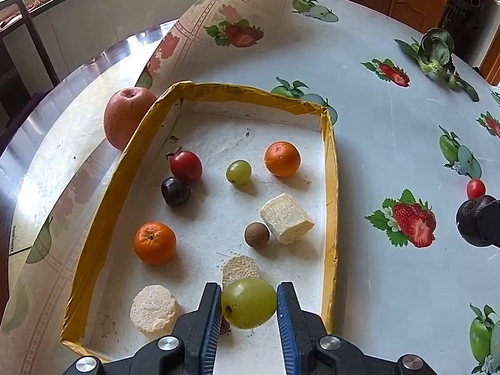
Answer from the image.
To get to the green grape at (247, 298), which way along the depth axis does the yellow-rimmed tray at (228, 123) move, closer to the camera or farther from it?
Answer: Closer.
Check this for me: is the red cherry tomato at (185, 165) narrower than 20 mm? Return a boolean.
Answer: False
Which way, up or down in the image, would the red cherry tomato at (185, 165) have to slide to end up at the brown round fruit at (255, 234)?
Answer: Down.
With respect to the image's vertical axis, is the green grape displaced down or up from the red cherry tomato at (185, 165)?
Answer: Down.
Tell me if the yellow-rimmed tray at (228, 123) is up or down from the green grape in this photo.
Answer: Up.
Using the red cherry tomato at (185, 165) as the baseline, is the green grape farther from the camera or closer to it?
Answer: Closer.
